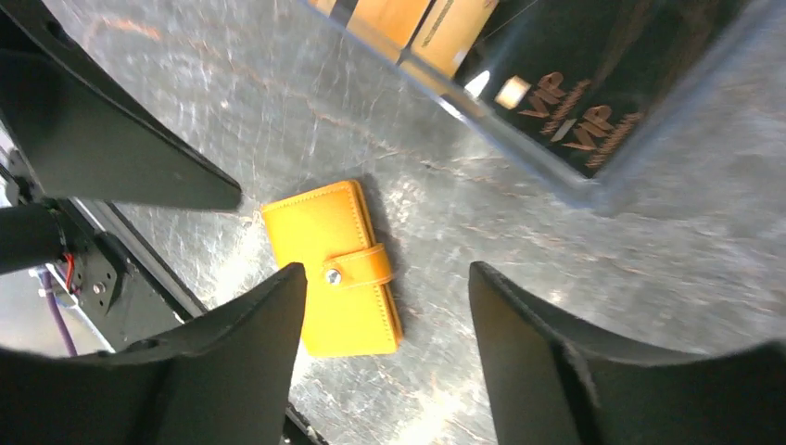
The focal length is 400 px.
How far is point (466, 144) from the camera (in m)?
0.21
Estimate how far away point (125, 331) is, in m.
0.39
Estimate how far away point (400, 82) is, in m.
0.22
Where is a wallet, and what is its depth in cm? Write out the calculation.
Location: (318, 222)
Edge pixels: (309, 191), (363, 354)
Apparent size = sqrt((363 - 309)^2 + (354 - 191)^2) = 172 px
Real size: about 10.4 cm
Distance from the camera = focal length * real size / apparent size = 400 * 10.4 / 172 = 24.2 cm
